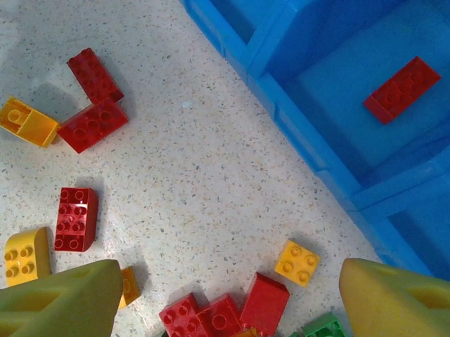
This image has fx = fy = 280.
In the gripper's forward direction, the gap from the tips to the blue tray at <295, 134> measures 6.6 inches.
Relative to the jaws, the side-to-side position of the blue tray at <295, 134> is 2.4 inches right.
